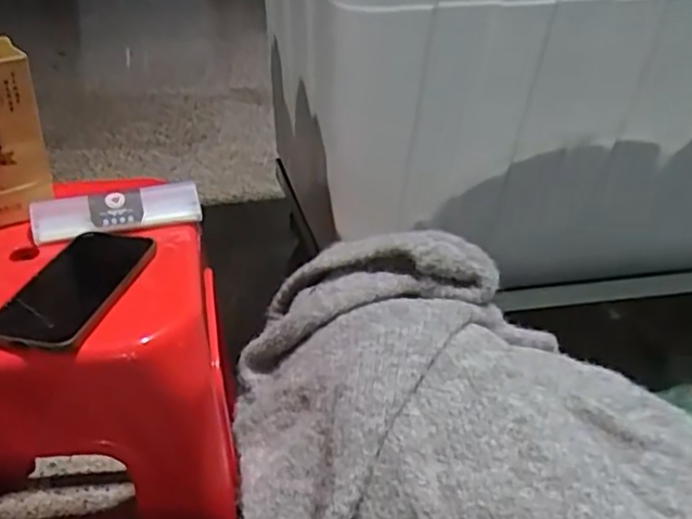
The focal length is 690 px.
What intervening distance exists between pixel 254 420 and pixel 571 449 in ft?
0.872

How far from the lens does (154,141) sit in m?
1.853

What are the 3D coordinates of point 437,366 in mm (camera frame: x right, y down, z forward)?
(73, 90, 584)

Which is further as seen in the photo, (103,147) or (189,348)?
(103,147)

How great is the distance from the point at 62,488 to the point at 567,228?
822 mm

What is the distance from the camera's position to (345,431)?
0.536 metres

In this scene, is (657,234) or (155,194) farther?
(657,234)

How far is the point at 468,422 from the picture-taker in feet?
1.765

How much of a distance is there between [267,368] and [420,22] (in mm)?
406

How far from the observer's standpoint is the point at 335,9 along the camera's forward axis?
32.13 inches

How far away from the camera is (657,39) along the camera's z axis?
0.876m

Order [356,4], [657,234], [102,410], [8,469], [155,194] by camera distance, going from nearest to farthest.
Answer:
[102,410], [155,194], [356,4], [8,469], [657,234]

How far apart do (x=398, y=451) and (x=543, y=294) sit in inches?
25.76

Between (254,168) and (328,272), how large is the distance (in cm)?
112.9

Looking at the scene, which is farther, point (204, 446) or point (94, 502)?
point (94, 502)

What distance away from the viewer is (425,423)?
54.1 cm

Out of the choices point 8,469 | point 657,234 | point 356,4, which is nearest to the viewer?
point 356,4

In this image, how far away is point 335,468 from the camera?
526 mm

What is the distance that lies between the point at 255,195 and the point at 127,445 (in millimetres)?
1175

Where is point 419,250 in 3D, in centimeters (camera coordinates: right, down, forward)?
(6.4, -0.7, 65.8)

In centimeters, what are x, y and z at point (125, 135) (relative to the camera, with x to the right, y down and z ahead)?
(-61.3, -34.1, 187.7)

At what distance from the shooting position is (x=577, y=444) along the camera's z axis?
21.08 inches

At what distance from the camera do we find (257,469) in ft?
1.898
